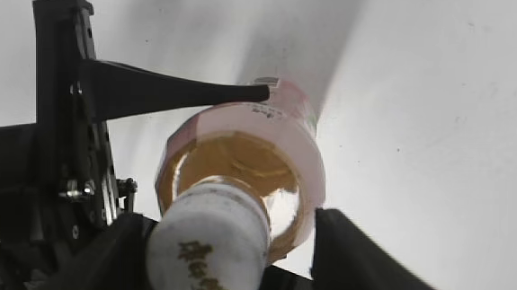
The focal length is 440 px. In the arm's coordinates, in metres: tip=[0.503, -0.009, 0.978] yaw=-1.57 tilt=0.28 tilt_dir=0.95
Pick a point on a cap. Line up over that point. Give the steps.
Cap: pixel (209, 261)
Spot straight below the gripper: (228, 243)
Offset right in the picture ~ 0.000 m
Offset up in the picture ~ 0.005 m (measured in the arm's xy plane; from this camera angle, the point appears below the landing spot)
Picture right, in the arm's axes = (cos(yaw), sin(yaw)) = (cos(-1.57), sin(-1.57)) = (0.001, -1.000)
Picture up, in the arm's axes = (-sin(yaw), cos(yaw)) = (1.000, 0.001)
Move = offset right * picture right + offset up * picture up = 0.000 * (0.001, -1.000) + 0.005 * (1.000, 0.001) = (0.005, 0.000) m
New position = tip + move = (0.503, -0.009) + (0.005, 0.000) = (0.508, -0.009) m
Length of the move = sqrt(0.005**2 + 0.000**2) = 0.005 m
Lined up already (within 0.02 m)? 0.005 < 0.02, so yes
